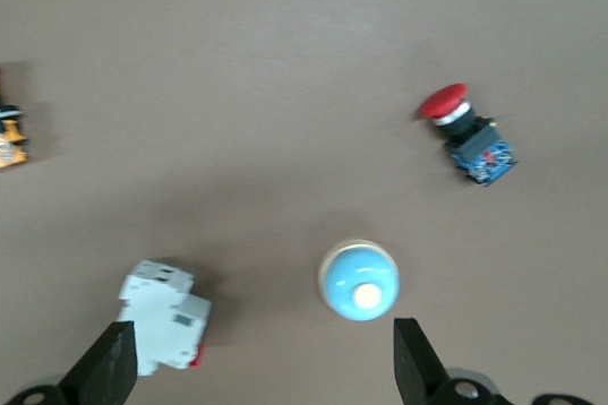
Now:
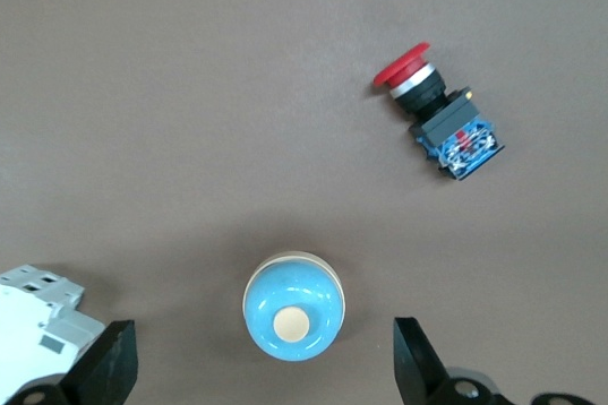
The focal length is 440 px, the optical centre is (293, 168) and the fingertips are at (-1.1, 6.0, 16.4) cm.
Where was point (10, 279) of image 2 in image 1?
[145, 273]
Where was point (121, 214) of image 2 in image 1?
[219, 217]
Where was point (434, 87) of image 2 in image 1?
[470, 120]
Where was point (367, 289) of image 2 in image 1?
[411, 265]
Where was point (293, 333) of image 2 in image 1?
[369, 301]
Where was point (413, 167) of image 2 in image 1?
[446, 174]
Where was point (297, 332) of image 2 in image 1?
[371, 300]
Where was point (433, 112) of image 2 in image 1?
[467, 138]
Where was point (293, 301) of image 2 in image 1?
[365, 278]
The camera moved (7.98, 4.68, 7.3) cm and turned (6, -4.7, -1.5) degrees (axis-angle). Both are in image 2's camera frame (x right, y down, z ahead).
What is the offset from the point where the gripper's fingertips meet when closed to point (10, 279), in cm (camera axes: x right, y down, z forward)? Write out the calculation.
Match in image 1: (145, 273)
Lens distortion: small
Corrected for the turn = (145, 273) rotated by (-6, 4.7, 1.5) degrees = (177, 316)
Shift in x = 177 - 10 = 167 px
Pixels from centre = 177 - 293 = -116 px
Depth = (focal length * move right - pixels from centre * move ahead) / shift = (440 * 7.98 - (-116) * 7.3) / 167 = (3511.2 - (-846.8)) / 167 = 4358 / 167 = 26.1 cm
Right of the camera ≈ -17.0 cm
Down from the camera ≈ 6.7 cm
Offset = (right, down, depth) - fingertips = (-17.0, 6.7, 26.1) - (-1.1, 6.0, 16.4) = (-15.9, 0.7, 9.7) cm
Between the fingers? no
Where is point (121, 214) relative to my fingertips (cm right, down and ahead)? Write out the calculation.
Match in image 1: (219, 217)
Lens distortion: small
Corrected for the turn = (219, 217) rotated by (-6, 4.7, 1.5) degrees = (253, 262)
Shift in x = 253 - 121 = 132 px
Pixels from centre = 253 - 293 = -40 px
Depth = (focal length * move right - pixels from centre * move ahead) / shift = (440 * 7.98 - (-40) * 7.3) / 132 = (3511.2 - (-292)) / 132 = 3803.2 / 132 = 28.8 cm
Right of the camera = (x - centre x) * depth / focal length = (121 - 293) * 28.8 / 440 = -11.3 cm
Down from the camera = (y - centre y) * depth / focal length = (214 - 168) * 28.8 / 440 = 3.0 cm
Offset = (right, down, depth) - fingertips = (-11.3, 3.0, 28.8) - (-1.1, 6.0, 16.4) = (-10.2, -3.0, 12.4) cm
Between the fingers? no
